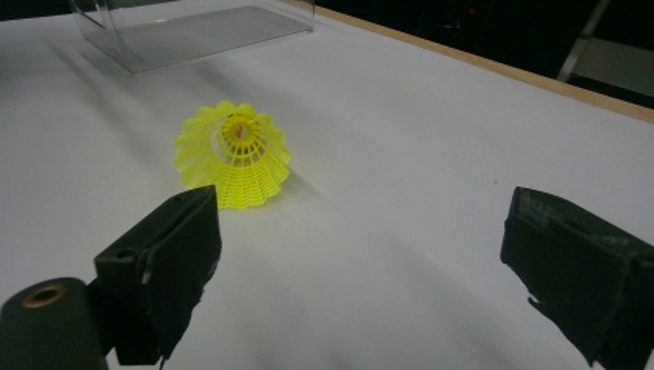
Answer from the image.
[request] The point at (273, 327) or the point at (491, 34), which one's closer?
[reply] For the point at (491, 34) versus the point at (273, 327), closer to the camera is the point at (273, 327).
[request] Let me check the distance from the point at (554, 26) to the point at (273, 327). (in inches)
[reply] The 3D distance between the point at (554, 26) and the point at (273, 327) comes to 64.0 inches.
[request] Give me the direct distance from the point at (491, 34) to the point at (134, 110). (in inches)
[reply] The 3D distance between the point at (491, 34) and the point at (134, 110) comes to 61.0 inches.
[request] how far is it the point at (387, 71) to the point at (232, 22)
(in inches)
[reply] The real-world distance between the point at (387, 71) and the point at (232, 22) is approximately 10.0 inches.
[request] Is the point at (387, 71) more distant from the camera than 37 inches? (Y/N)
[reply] N
